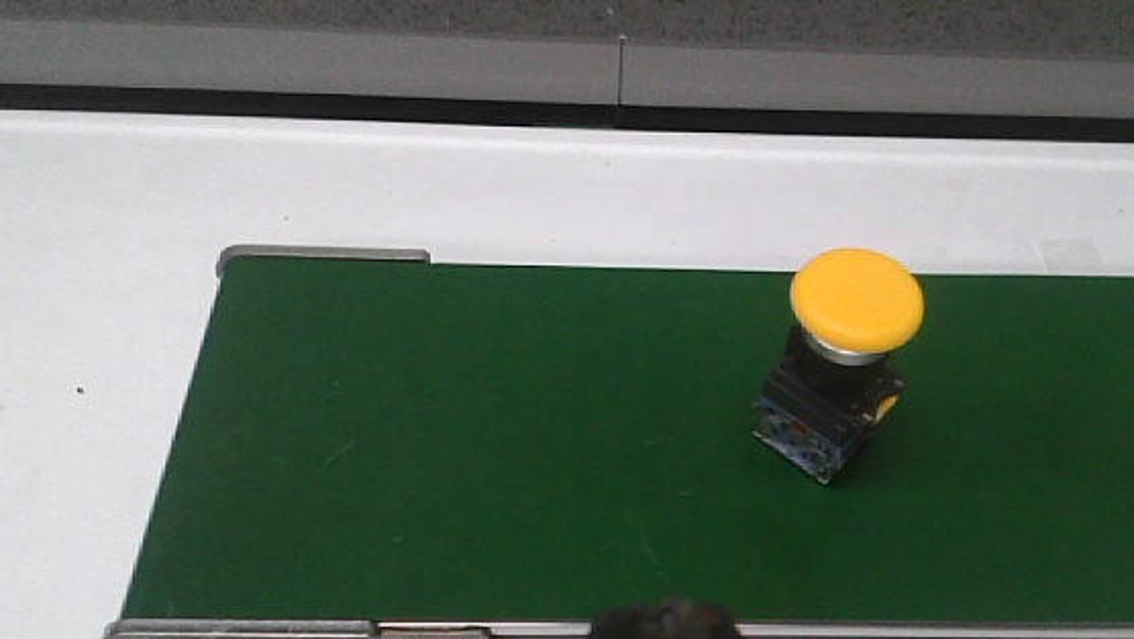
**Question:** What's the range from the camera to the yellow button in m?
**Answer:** 0.282 metres.

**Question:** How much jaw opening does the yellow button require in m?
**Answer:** 0.037 metres.

